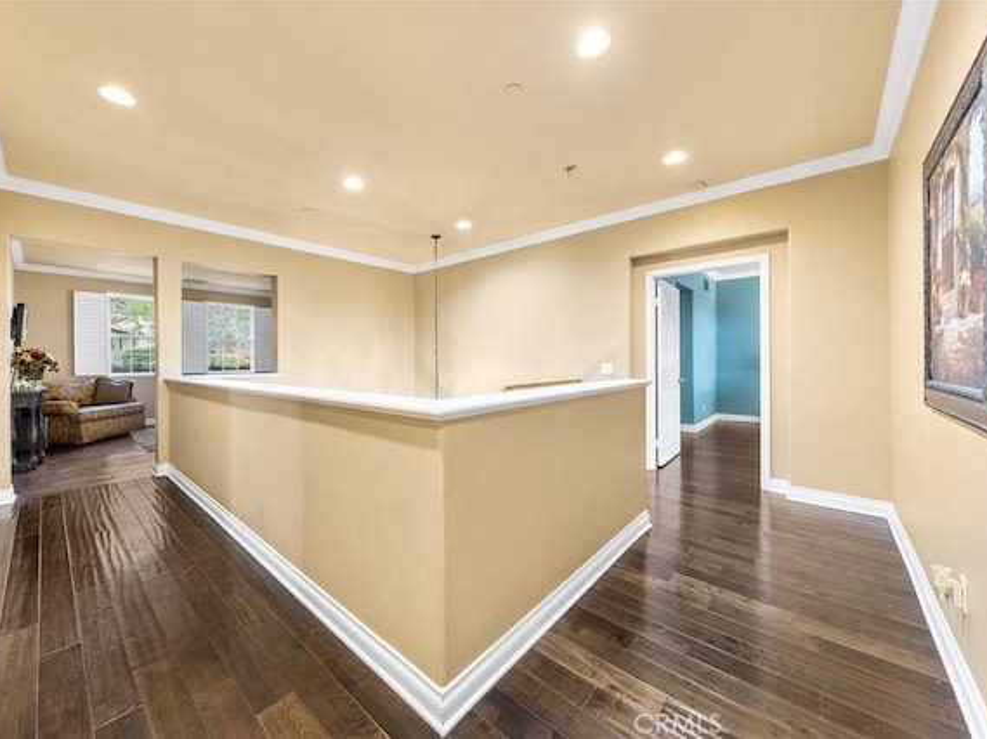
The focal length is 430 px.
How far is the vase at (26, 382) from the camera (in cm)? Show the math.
Edge pixels: (12, 380), (44, 381)
Actual size ≈ 37.0 cm
Size in the image = √((44 - 12)² + (381 - 380)²) = 32 px
Depth = focal length · actual size / size in the image = 430 · 37.0 / 32 = 497.2 cm
